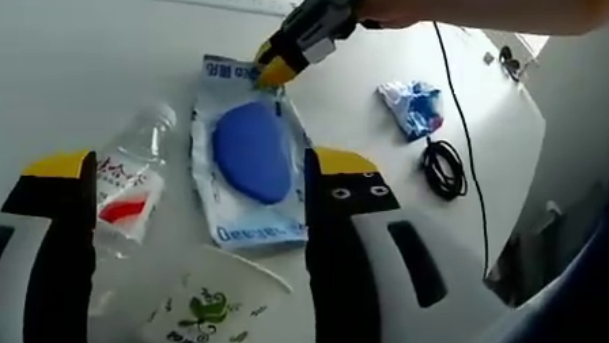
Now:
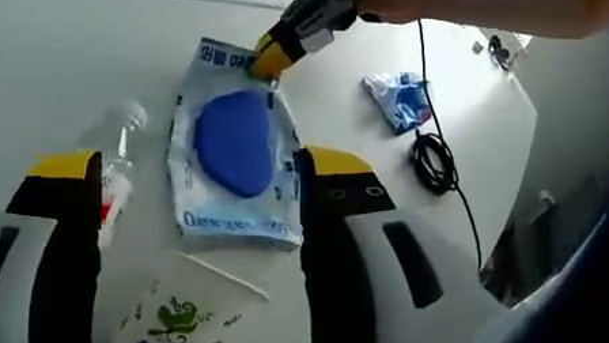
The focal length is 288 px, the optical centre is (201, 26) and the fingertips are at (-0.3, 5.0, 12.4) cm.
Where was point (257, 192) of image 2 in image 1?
[280, 198]
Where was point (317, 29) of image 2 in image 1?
[318, 39]
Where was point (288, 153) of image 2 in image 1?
[300, 156]
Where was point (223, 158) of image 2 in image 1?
[243, 168]
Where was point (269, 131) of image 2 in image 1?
[282, 138]
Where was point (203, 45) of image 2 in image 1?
[207, 62]
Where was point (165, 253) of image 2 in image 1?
[195, 247]
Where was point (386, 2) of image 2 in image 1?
[385, 7]
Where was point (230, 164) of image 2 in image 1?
[250, 173]
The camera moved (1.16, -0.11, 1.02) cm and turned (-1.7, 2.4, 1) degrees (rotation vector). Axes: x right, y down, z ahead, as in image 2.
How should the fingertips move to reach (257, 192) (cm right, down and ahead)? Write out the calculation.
Match in image 1: (280, 198)
Lens distortion: too large to triangulate
Depth ~ 21.0 cm
Right of the camera ~ 4.7 cm
Down from the camera ~ 14.0 cm
From the fingertips = (right, down, depth) - fingertips = (4.7, 14.0, 21.0) - (-0.3, 5.0, 12.4) = (5.0, 9.0, 8.6) cm
Is that point where the fingertips would close? no
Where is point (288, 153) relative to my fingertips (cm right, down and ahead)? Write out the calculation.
Match in image 1: (300, 156)
Lens distortion: too large to triangulate
Depth ~ 25.2 cm
Right of the camera ~ 8.5 cm
Down from the camera ~ 12.3 cm
From the fingertips = (right, down, depth) - fingertips = (8.5, 12.3, 25.2) - (-0.3, 5.0, 12.4) = (8.8, 7.3, 12.8) cm
Is that point where the fingertips would close? no
